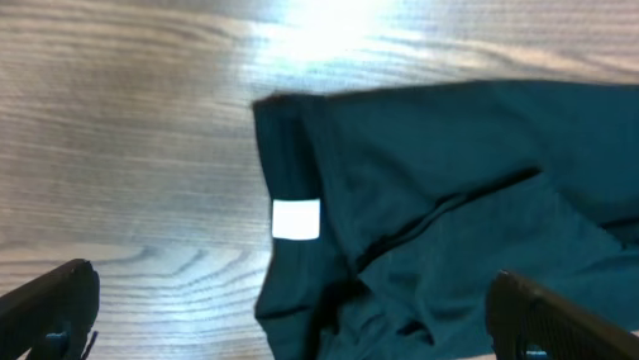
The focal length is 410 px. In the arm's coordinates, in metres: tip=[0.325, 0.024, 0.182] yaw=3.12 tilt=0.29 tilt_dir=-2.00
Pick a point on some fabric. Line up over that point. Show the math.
Fabric: at (525, 176)
Going straight down, the gripper lands at: (261, 134)
Error right in the picture ≈ 0.193 m
Error up in the picture ≈ -0.032 m
Picture right, in the arm's axes = (cos(yaw), sin(yaw)) = (cos(3.12), sin(3.12)) = (-1.000, 0.022)
Picture up, in the arm's axes = (-sin(yaw), cos(yaw)) = (-0.022, -1.000)
Move = error right · picture right + error up · picture up = 0.193 · (-1.000, 0.022) + (-0.032) · (-0.022, -1.000) = (-0.192, 0.036) m
Target = tip + move = (0.325, 0.024) + (-0.192, 0.036) = (0.133, 0.060) m
Length of the move = √((-0.192)² + 0.036²) = 0.195 m
Lined up to begin with (within 0.02 m)? 0.195 ≥ 0.02, so no
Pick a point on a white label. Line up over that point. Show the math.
White label: at (295, 213)
Going straight down, the gripper lands at: (261, 134)
Error right in the picture ≈ 0.024 m
Error up in the picture ≈ -0.055 m
Picture right, in the arm's axes = (cos(yaw), sin(yaw)) = (cos(3.12), sin(3.12)) = (-1.000, 0.022)
Picture up, in the arm's axes = (-sin(yaw), cos(yaw)) = (-0.022, -1.000)
Move = error right · picture right + error up · picture up = 0.024 · (-1.000, 0.022) + (-0.055) · (-0.022, -1.000) = (-0.023, 0.056) m
Target = tip + move = (0.325, 0.024) + (-0.023, 0.056) = (0.302, 0.080) m
Length of the move = √((-0.023)² + 0.056²) = 0.061 m
Lined up to begin with (within 0.02 m)? 0.061 ≥ 0.02, so no
